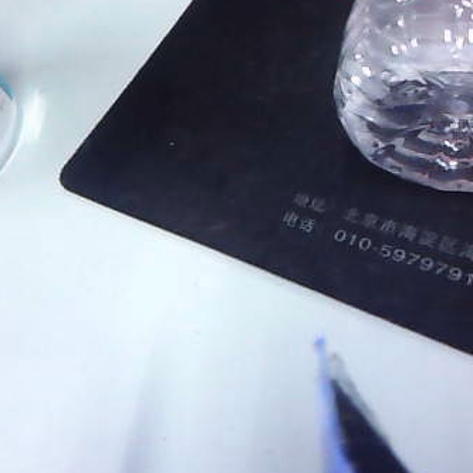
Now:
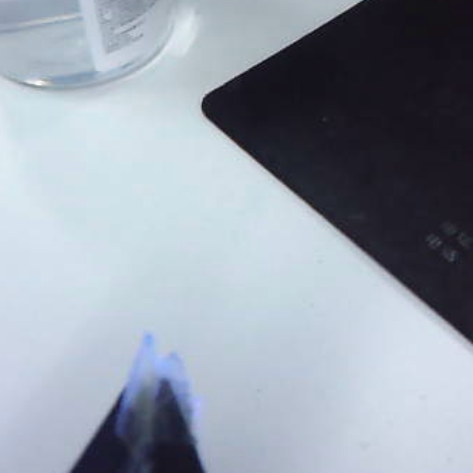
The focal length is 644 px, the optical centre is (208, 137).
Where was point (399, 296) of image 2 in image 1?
[272, 286]
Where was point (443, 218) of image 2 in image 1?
[295, 191]
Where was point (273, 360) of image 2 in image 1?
[171, 401]
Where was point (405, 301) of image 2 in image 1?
[278, 289]
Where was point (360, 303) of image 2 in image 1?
[238, 309]
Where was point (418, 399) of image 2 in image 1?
[309, 382]
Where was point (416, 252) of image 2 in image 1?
[278, 236]
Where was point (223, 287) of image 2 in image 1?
[113, 350]
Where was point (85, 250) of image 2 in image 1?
out of view
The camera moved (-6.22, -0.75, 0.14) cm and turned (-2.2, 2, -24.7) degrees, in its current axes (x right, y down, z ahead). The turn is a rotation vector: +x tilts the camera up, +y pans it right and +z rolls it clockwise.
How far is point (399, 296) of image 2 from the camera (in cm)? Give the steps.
Match in image 1: (272, 286)
Lens distortion: small
Without the rotation = (272, 286) rotated by (2.2, -2, 24.7) degrees = (187, 269)
Parallax in x = 187 − 399 = -212 px
Pixels from centre = 187 − 208 = -21 px
Depth = (focal length × move right − pixels from centre × move ahead) / parallax = (644 × (-6.22) − (-21) × 0.14) / (-212) = (-4005.68 − (-2.94)) / (-212) = -4002.74 / (-212) = 18.9 cm
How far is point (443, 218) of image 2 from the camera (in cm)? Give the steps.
Match in image 1: (295, 191)
Lens distortion: small
Without the rotation = (295, 191) rotated by (2.2, -2, 24.7) degrees = (248, 193)
Parallax in x = 248 − 443 = -195 px
Pixels from centre = 248 − 208 = 40 px
Depth = (focal length × move right − pixels from centre × move ahead) / parallax = (644 × (-6.22) − 40 × 0.14) / (-195) = (-4005.68 − 5.6) / (-195) = -4011.28 / (-195) = 20.6 cm
